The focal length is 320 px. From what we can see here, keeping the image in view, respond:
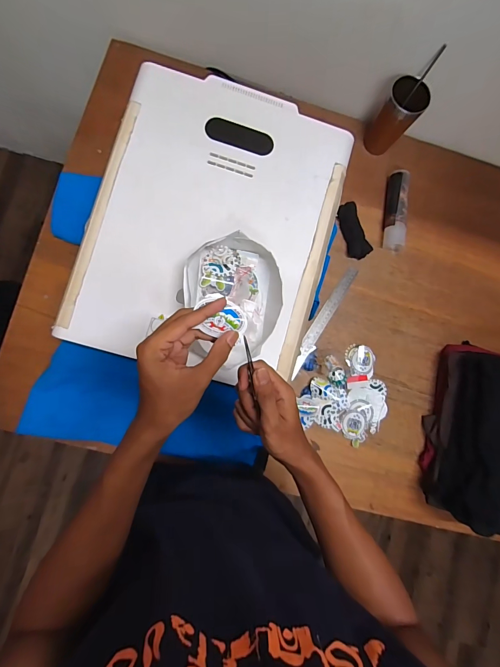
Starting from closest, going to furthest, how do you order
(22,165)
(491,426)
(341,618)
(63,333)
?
(341,618), (63,333), (491,426), (22,165)

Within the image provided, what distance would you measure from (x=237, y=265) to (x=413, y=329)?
1.546 ft

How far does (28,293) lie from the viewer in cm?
66.0

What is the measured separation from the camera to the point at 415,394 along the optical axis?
0.740 m

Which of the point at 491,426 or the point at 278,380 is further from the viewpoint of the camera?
the point at 491,426

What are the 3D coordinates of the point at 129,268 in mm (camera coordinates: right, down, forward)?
(-201, -107, 533)

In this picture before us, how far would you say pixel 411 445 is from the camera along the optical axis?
0.736 metres

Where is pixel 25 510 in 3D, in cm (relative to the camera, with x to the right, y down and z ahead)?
(-93.4, 73.4, 133.4)

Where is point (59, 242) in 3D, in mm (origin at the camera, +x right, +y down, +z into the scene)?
(-400, -191, 674)

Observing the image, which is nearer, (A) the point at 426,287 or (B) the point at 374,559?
(B) the point at 374,559

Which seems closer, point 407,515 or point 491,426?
point 407,515

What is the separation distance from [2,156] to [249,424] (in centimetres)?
179.9

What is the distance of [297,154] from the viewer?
57.3 centimetres

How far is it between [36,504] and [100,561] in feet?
4.375

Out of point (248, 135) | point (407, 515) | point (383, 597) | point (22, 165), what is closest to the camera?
point (383, 597)

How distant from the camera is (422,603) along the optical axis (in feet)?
4.858

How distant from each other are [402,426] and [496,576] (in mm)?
1461

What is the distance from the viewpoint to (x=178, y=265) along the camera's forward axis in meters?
0.538

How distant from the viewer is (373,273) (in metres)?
0.754

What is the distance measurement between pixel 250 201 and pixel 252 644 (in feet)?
1.837

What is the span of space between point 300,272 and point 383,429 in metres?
0.427

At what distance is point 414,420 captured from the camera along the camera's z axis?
2.422ft

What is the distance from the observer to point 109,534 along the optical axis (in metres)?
0.330
